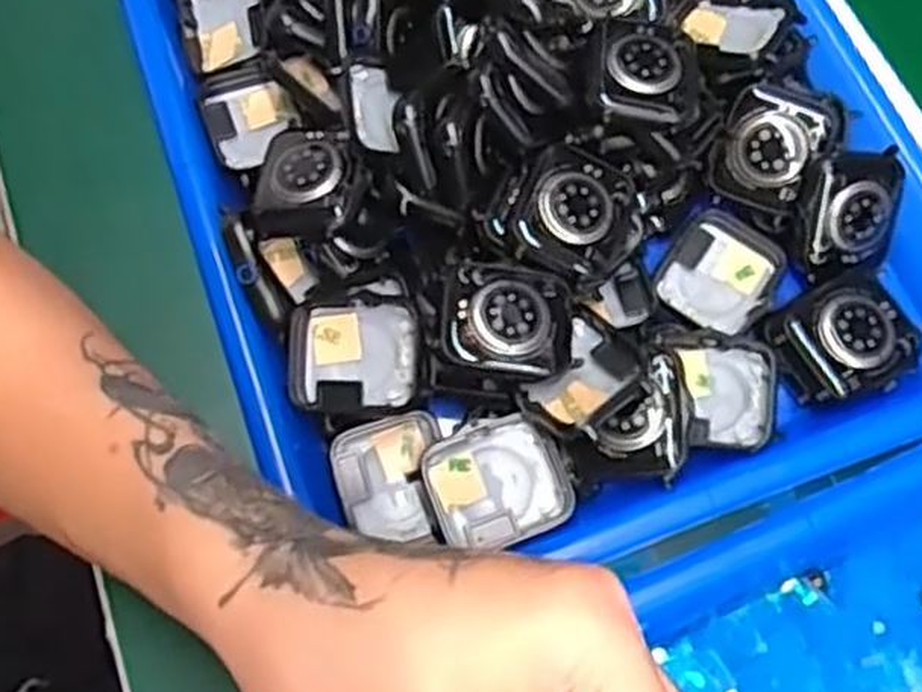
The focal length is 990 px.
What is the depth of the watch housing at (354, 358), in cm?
31.5
